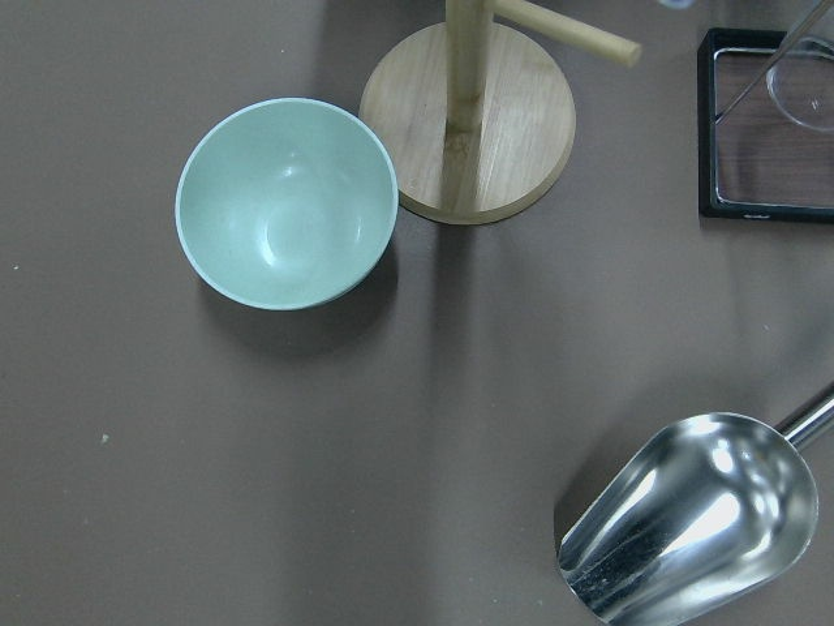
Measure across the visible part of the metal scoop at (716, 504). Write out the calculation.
Actual size ≈ 14.9 cm
Edge pixels: (565, 580), (803, 461)
Apparent size = √((803 - 565)² + (580 - 461)²) = 266 px
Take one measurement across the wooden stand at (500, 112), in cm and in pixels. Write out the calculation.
Actual size ≈ 14.5 cm
Edge pixels: (400, 44), (567, 157)
Apparent size = √((567 - 400)² + (157 - 44)²) = 202 px
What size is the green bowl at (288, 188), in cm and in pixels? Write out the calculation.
Actual size ≈ 13.3 cm
Edge pixels: (176, 203), (396, 203)
Apparent size = 396 - 176 = 220 px
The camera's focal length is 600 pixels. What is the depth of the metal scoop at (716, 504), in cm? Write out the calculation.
Depth = focal length × actual size / apparent size = 600 × 14.9 / 266 = 33.6 cm
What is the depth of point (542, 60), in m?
0.425
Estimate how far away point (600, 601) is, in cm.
35.3
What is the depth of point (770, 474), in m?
0.338
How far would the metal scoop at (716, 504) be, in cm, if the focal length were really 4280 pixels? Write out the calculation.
Depth = focal length × actual size / apparent size = 4280 × 14.9 / 266 = 239.7 cm
